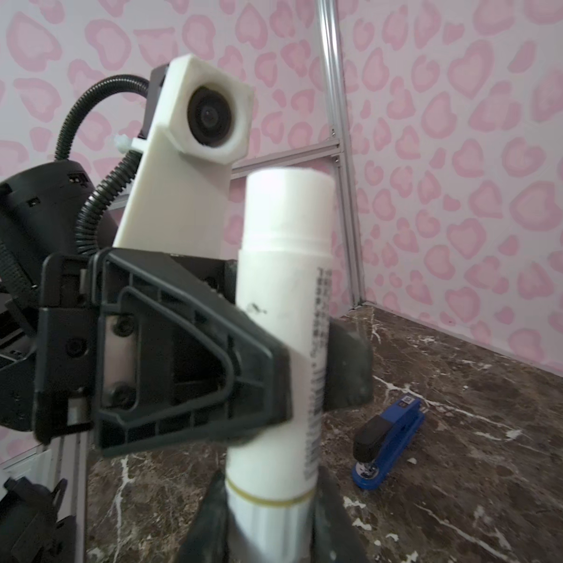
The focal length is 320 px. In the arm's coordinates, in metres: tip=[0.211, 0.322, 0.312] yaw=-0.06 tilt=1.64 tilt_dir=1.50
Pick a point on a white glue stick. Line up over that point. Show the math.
White glue stick: at (289, 208)
Going straight down, the gripper lands at: (262, 462)
Offset right in the picture ≈ 0.022 m
Offset up in the picture ≈ 0.008 m
Picture right, in the arm's axes = (cos(yaw), sin(yaw)) = (cos(-0.06), sin(-0.06)) = (0.998, -0.060)
Picture up, in the arm's axes = (-sin(yaw), cos(yaw)) = (0.060, 0.998)
Move = offset right × picture right + offset up × picture up = 0.022 × (0.998, -0.060) + 0.008 × (0.060, 0.998) = (0.022, 0.007) m
Goal = tip + move = (0.211, 0.322) + (0.022, 0.007) = (0.233, 0.329) m
Length of the move = √(0.022² + 0.007²) = 0.023 m
Lined up before moving (within 0.02 m)? 0.023 ≥ 0.02, so no
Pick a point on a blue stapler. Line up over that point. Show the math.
Blue stapler: at (383, 437)
Going straight down, the gripper lands at: (262, 462)
Offset right in the picture ≈ 0.098 m
Offset up in the picture ≈ 0.234 m
Picture right, in the arm's axes = (cos(yaw), sin(yaw)) = (cos(-0.06), sin(-0.06)) = (0.998, -0.060)
Picture up, in the arm's axes = (-sin(yaw), cos(yaw)) = (0.060, 0.998)
Move = offset right × picture right + offset up × picture up = 0.098 × (0.998, -0.060) + 0.234 × (0.060, 0.998) = (0.112, 0.228) m
Goal = tip + move = (0.211, 0.322) + (0.112, 0.228) = (0.323, 0.550) m
Length of the move = √(0.112² + 0.228²) = 0.254 m
Lined up before moving (within 0.02 m)? 0.254 ≥ 0.02, so no
